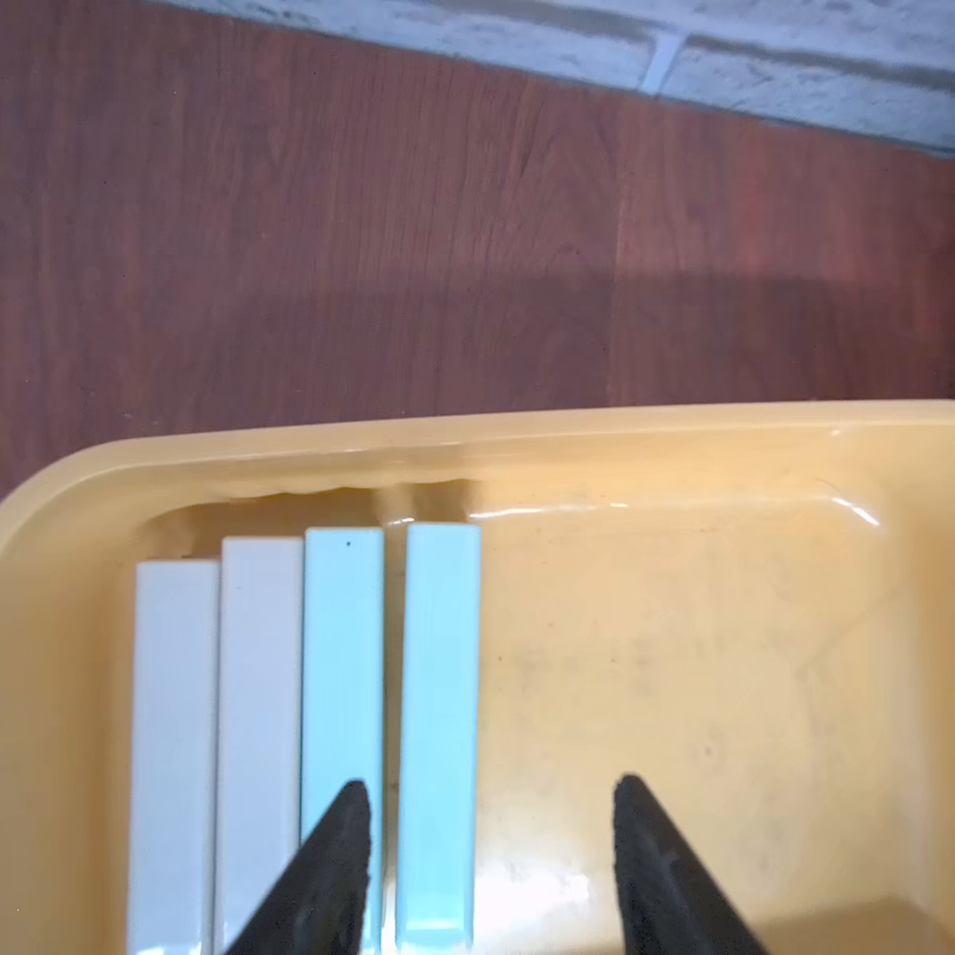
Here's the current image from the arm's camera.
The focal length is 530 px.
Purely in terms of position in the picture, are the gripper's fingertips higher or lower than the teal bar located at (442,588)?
lower

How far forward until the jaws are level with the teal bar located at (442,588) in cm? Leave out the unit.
8.7

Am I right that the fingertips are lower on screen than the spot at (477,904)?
no

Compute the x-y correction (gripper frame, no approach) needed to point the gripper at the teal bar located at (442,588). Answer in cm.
2.0 left and 2.6 down

